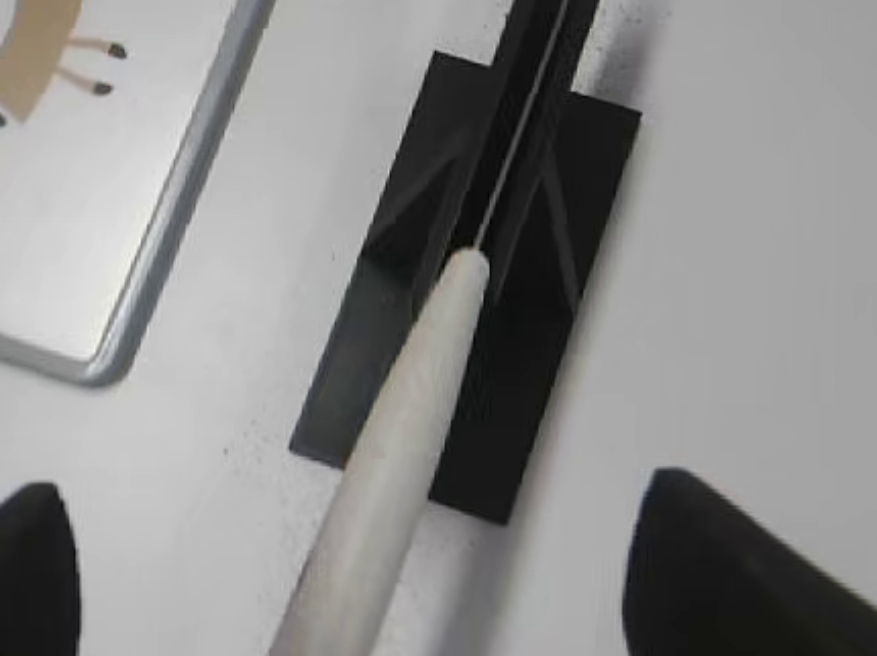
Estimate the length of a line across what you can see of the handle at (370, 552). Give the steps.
Actual size ≈ 1.7 cm
Edge pixels: (319, 532), (402, 565)
Size in the image = √((402 - 319)² + (565 - 532)²) = 89 px
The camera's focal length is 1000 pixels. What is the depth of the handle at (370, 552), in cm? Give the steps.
Depth = focal length × actual size / size in the image = 1000 × 1.7 / 89 = 19.1 cm
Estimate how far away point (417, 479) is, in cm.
19.7
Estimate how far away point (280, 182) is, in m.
0.358
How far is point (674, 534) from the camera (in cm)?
10.6
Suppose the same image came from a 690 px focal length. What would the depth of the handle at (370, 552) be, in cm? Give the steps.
Depth = focal length × actual size / size in the image = 690 × 1.7 / 89 = 13.2 cm
